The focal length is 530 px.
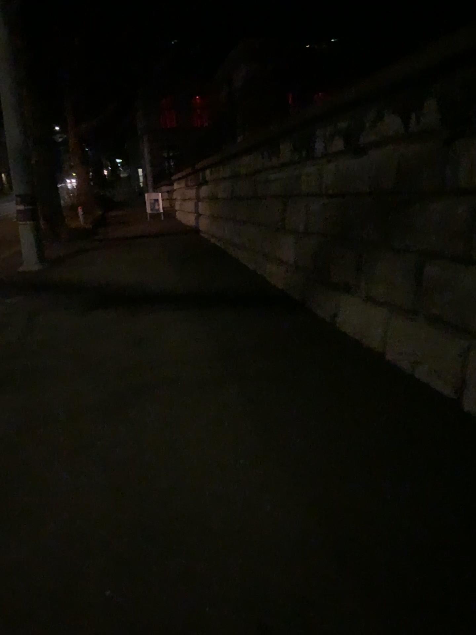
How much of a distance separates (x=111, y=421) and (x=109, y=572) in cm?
154

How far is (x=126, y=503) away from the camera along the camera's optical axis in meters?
2.65

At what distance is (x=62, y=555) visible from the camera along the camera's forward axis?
7.57ft

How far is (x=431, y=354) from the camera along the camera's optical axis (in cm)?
384

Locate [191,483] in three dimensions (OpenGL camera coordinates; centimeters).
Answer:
(-24, -92, -280)

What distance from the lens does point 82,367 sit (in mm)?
4816

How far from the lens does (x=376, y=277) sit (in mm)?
4695

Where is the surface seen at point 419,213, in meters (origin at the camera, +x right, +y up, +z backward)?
(1.38, 0.74, -4.01)

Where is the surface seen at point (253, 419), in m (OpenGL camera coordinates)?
(0.11, -0.72, -3.52)

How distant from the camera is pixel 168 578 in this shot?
212 cm

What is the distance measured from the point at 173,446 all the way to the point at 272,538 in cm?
109

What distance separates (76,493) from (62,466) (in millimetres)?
358

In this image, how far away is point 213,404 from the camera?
382 cm

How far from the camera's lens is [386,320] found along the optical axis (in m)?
4.50

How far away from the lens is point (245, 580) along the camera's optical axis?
81.5 inches
